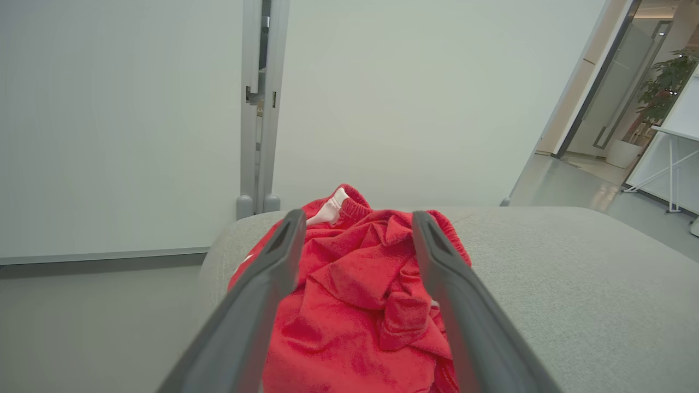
What depth would a depth sensor at the camera report for the red clothing at <354, 294> in m?
about 0.198m
Distance of the spot at pixel <60, 246> from the lens in m?
about 0.604m
Let me know the depth of the spot at pixel <225, 46>. Use m.
about 0.532m
Which is nearer to us in this shot, the spot at pixel <218, 198> or the spot at pixel <325, 250>?
the spot at pixel <325, 250>
Length of the straight line joining the red clothing at <354, 294> and the spot at pixel <225, 46> in m?
about 0.565m
